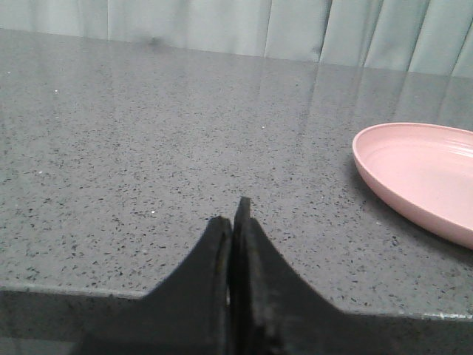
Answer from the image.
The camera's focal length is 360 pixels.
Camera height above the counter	149 millimeters
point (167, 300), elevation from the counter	93 millimeters
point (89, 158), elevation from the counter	0 millimeters
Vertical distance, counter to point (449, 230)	20 millimeters
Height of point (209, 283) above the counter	91 millimeters
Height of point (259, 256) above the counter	87 millimeters
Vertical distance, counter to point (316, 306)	94 millimeters
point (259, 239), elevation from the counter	84 millimeters
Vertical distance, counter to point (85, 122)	0 millimeters
